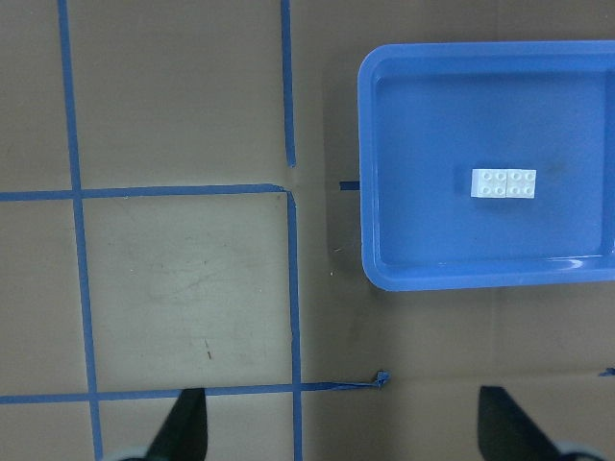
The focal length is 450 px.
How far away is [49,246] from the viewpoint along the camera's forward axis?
503 mm

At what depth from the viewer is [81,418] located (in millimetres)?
526

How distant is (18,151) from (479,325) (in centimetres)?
56.6

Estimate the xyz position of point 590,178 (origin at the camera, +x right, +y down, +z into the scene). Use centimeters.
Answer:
(32.9, -6.4, 52.2)

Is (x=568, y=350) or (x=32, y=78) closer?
(x=32, y=78)

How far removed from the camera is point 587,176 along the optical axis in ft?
1.712

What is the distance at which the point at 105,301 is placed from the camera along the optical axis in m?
0.513

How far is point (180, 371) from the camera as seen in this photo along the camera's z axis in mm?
525

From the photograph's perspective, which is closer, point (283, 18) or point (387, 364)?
point (283, 18)

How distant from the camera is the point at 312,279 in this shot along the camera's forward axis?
521 millimetres

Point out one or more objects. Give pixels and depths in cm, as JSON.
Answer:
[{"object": "blocks", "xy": [504, 182], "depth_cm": 49.8}]

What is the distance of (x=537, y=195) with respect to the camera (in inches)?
20.53

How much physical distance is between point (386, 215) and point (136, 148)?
292 millimetres

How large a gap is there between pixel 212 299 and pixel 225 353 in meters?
0.067

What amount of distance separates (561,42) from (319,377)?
459mm

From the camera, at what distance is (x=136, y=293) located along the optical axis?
51.4cm

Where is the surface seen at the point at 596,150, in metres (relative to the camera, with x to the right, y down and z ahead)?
(0.334, -0.096, 0.519)
